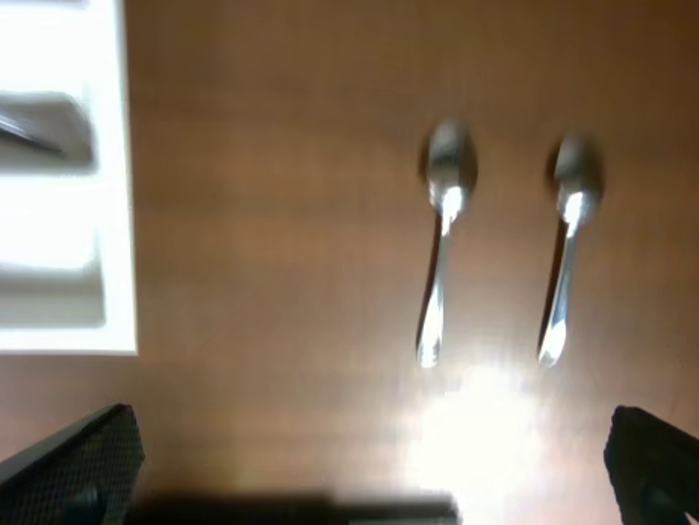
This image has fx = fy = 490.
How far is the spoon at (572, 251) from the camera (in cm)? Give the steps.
Physical size ≈ 17.4 cm
Edge pixels: (565, 342), (582, 139)
Apparent size = √((582 − 565)² + (342 − 139)²) = 204 px
Depth = focal length × physical size / apparent size = 490 × 17.4 / 204 = 41.8 cm
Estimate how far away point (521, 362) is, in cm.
42.7
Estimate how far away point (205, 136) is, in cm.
36.2
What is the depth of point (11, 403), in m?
0.385
